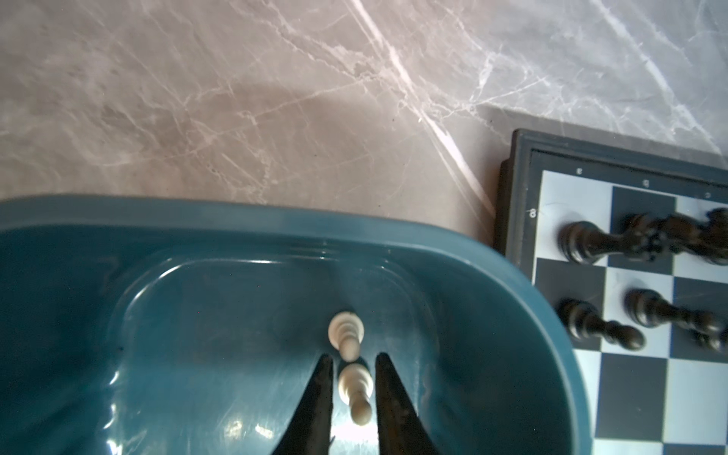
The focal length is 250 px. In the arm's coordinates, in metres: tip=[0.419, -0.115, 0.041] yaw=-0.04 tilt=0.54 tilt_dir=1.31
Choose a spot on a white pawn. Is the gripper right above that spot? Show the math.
White pawn: at (355, 389)
Where the gripper would land: (349, 359)
Error right in the image ≈ 0.003 m
Error up in the image ≈ -0.013 m
Image right, in the arm's axes = (cos(yaw), sin(yaw)) = (cos(-0.04), sin(-0.04)) = (0.999, -0.040)
Image up, in the arm's axes = (-sin(yaw), cos(yaw)) = (0.040, 0.999)
Move = error right · image right + error up · image up = 0.003 · (0.999, -0.040) + (-0.013) · (0.040, 0.999) = (0.002, -0.013) m
New position = tip + move = (0.419, -0.115) + (0.002, -0.013) = (0.421, -0.128) m
Length of the move = √(0.002² + (-0.013)²) = 0.013 m
Lined up (within 0.02 m)? 0.013 < 0.02, so yes
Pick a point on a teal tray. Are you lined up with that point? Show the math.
Teal tray: at (276, 220)
Where the gripper would land: (349, 359)
Error right in the image ≈ -0.021 m
Error up in the image ≈ 0.049 m
Image right, in the arm's axes = (cos(yaw), sin(yaw)) = (cos(-0.04), sin(-0.04)) = (0.999, -0.040)
Image up, in the arm's axes = (-sin(yaw), cos(yaw)) = (0.040, 0.999)
Move = error right · image right + error up · image up = -0.021 · (0.999, -0.040) + 0.049 · (0.040, 0.999) = (-0.019, 0.050) m
New position = tip + move = (0.419, -0.115) + (-0.019, 0.050) = (0.400, -0.065) m
Length of the move = √((-0.019)² + 0.050²) = 0.053 m
Lined up (within 0.02 m)? 0.053 ≥ 0.02, so no
